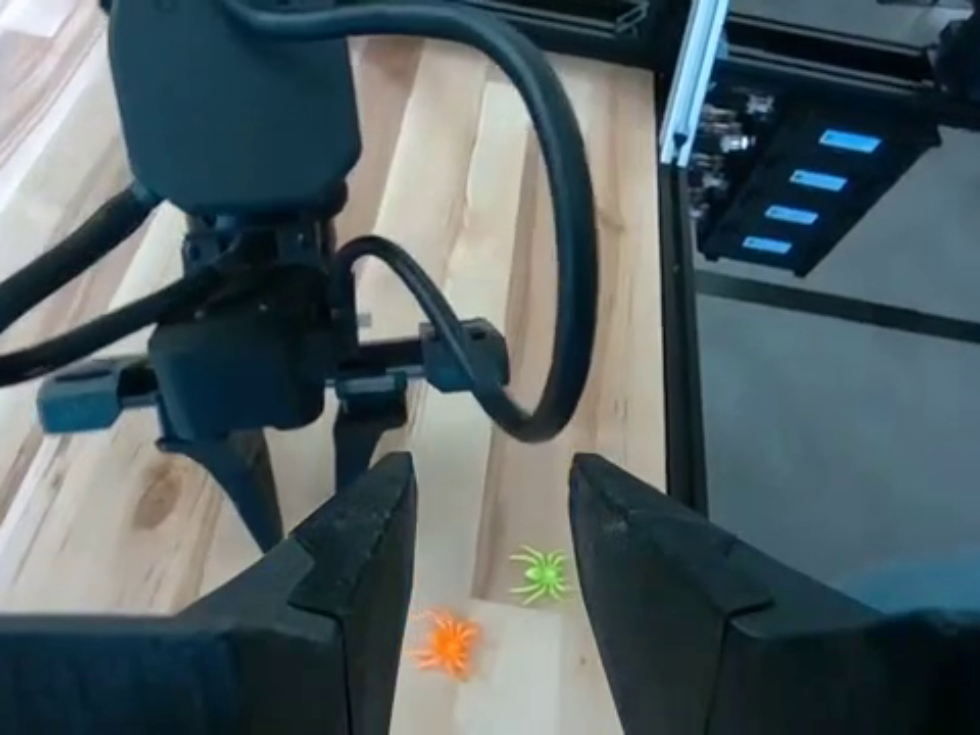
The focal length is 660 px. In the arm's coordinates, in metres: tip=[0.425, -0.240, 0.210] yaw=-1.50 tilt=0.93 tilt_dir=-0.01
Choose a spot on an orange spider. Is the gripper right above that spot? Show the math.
Orange spider: pixel (450, 640)
Going straight down, the gripper lands at: (410, 684)
Gap right in the picture ≈ 0.017 m
Gap up in the picture ≈ 0.019 m
Picture right, in the arm's axes = (cos(yaw), sin(yaw)) = (cos(-1.50), sin(-1.50)) = (0.071, -0.997)
Picture up, in the arm's axes = (-sin(yaw), cos(yaw)) = (0.997, 0.071)
Move = gap right × picture right + gap up × picture up = 0.017 × (0.071, -0.997) + 0.019 × (0.997, 0.071) = (0.020, -0.016) m
Target = tip + move = (0.425, -0.240) + (0.020, -0.016) = (0.445, -0.256) m
Distance to move = √(0.020² + (-0.016)²) = 0.026 m
Lined up (within 0.02 m)? 0.026 ≥ 0.02, so no
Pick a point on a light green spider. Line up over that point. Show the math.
Light green spider: pixel (546, 582)
Going straight down, the gripper lands at: (410, 684)
Gap right in the picture ≈ 0.063 m
Gap up in the picture ≈ 0.046 m
Picture right, in the arm's axes = (cos(yaw), sin(yaw)) = (cos(-1.50), sin(-1.50)) = (0.071, -0.997)
Picture up, in the arm's axes = (-sin(yaw), cos(yaw)) = (0.997, 0.071)
Move = gap right × picture right + gap up × picture up = 0.063 × (0.071, -0.997) + 0.046 × (0.997, 0.071) = (0.050, -0.060) m
Target = tip + move = (0.425, -0.240) + (0.050, -0.060) = (0.475, -0.300) m
Distance to move = √(0.050² + (-0.060)²) = 0.078 m
Lined up before the move (within 0.02 m)? 0.078 ≥ 0.02, so no
